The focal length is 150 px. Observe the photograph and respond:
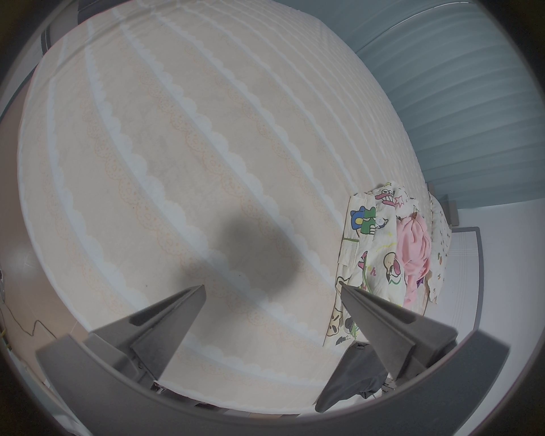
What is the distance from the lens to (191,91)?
0.121 meters

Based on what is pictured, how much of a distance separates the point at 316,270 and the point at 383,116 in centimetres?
65.3

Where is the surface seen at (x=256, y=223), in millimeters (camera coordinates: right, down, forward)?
(-15, 6, 147)

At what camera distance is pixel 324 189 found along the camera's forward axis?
0.648 ft

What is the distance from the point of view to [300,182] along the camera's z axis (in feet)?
0.584

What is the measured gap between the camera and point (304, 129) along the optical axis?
0.625 ft

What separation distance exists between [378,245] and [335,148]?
0.550ft

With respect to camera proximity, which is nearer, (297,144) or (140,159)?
(140,159)

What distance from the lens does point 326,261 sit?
189 mm

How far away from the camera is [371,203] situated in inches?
8.04

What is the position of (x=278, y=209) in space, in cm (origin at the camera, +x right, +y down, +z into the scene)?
(0.8, -0.9, 16.0)

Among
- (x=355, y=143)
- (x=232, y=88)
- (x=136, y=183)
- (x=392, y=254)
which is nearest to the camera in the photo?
(x=136, y=183)

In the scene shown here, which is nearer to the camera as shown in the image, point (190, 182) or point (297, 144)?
point (190, 182)

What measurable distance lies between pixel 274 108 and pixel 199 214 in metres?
0.166

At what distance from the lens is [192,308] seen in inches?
2.79

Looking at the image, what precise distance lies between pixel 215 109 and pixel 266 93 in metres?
0.083

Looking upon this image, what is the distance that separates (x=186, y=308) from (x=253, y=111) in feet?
0.661

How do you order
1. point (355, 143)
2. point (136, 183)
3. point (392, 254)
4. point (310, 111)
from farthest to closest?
point (355, 143), point (310, 111), point (392, 254), point (136, 183)

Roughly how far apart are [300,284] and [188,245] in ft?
0.427

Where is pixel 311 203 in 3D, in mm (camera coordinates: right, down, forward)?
(50, -18, 183)

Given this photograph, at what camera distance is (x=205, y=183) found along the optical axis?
0.416 ft

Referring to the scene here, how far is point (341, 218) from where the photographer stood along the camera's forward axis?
0.211 m

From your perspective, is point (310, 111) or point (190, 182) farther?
point (310, 111)
